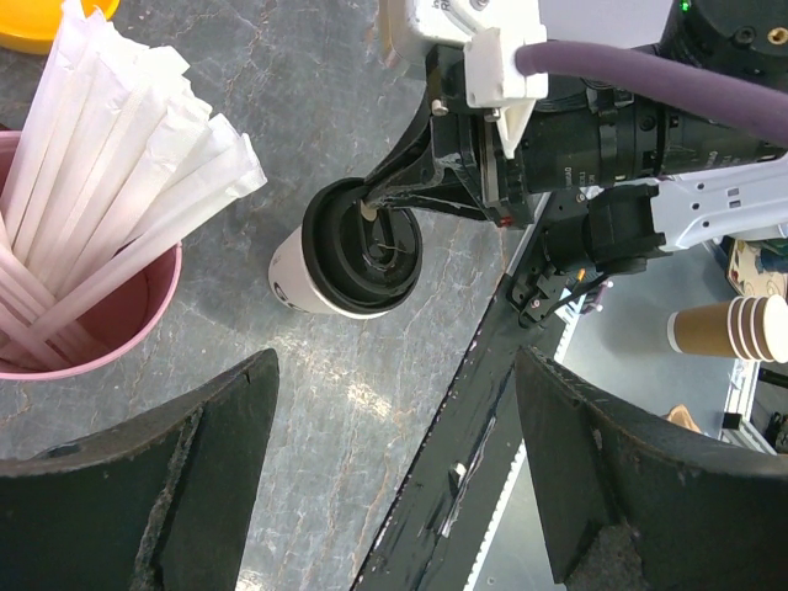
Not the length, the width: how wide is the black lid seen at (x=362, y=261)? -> The width across the black lid seen at (x=362, y=261) works out to 8 cm.
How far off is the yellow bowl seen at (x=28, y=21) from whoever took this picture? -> By my estimate, the yellow bowl seen at (x=28, y=21) is 31 cm from the camera.
